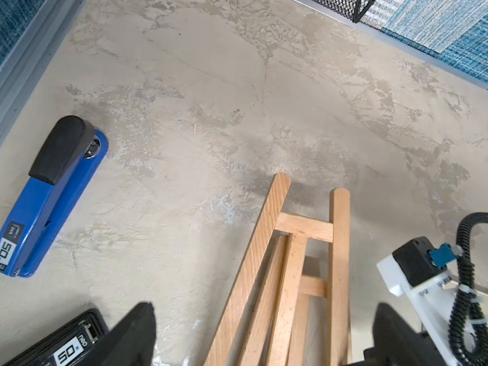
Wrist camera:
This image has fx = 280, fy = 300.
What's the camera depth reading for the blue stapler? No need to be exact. 270 mm
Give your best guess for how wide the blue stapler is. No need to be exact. 50 mm
